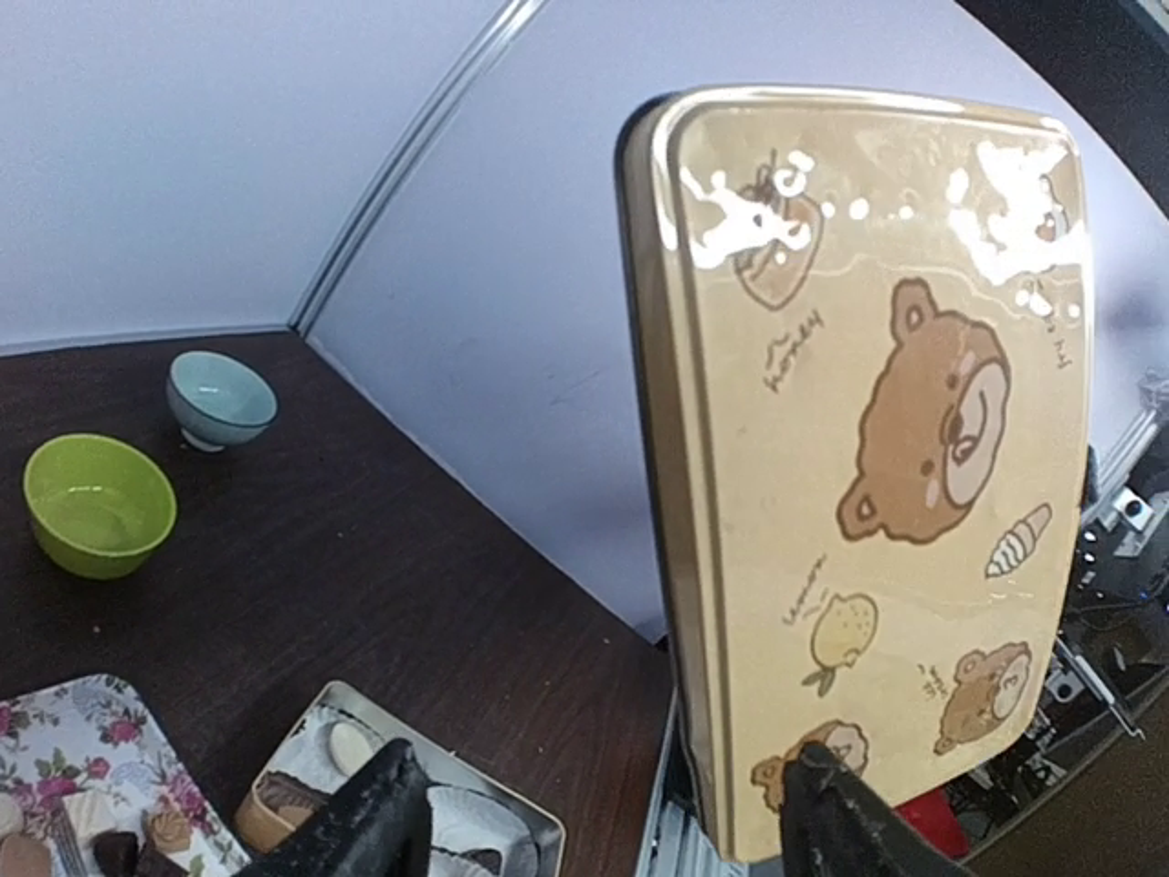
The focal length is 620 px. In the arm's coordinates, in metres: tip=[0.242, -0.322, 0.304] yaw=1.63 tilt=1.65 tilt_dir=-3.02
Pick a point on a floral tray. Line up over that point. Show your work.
Floral tray: at (123, 766)
Going straight down, the gripper lands: below the picture
Error right in the picture ~ -0.121 m
Error up in the picture ~ 0.098 m
Picture right, in the arm's axes = (cos(yaw), sin(yaw)) = (cos(1.63), sin(1.63)) = (-0.059, 0.998)
Picture up, in the arm's axes = (-sin(yaw), cos(yaw)) = (-0.998, -0.059)
Move = error right * picture right + error up * picture up = -0.121 * (-0.059, 0.998) + 0.098 * (-0.998, -0.059) = (-0.091, -0.127) m
Target = tip + move = (0.242, -0.322) + (-0.091, -0.127) = (0.151, -0.449) m
Distance to move = sqrt((-0.091)**2 + (-0.127)**2) = 0.156 m
Lined up before moving (within 0.02 m)? 0.156 >= 0.02, so no
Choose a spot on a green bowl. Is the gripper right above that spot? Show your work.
Green bowl: at (103, 507)
Going straight down, the gripper lands: below the picture
Error right in the picture ~ -0.256 m
Error up in the picture ~ 0.240 m
Picture right, in the arm's axes = (cos(yaw), sin(yaw)) = (cos(1.63), sin(1.63)) = (-0.059, 0.998)
Picture up, in the arm's axes = (-sin(yaw), cos(yaw)) = (-0.998, -0.059)
Move = error right * picture right + error up * picture up = -0.256 * (-0.059, 0.998) + 0.240 * (-0.998, -0.059) = (-0.224, -0.270) m
Target = tip + move = (0.242, -0.322) + (-0.224, -0.270) = (0.018, -0.592) m
Distance to move = sqrt((-0.224)**2 + (-0.270)**2) = 0.351 m
Lined up (within 0.02 m)? 0.351 >= 0.02, so no
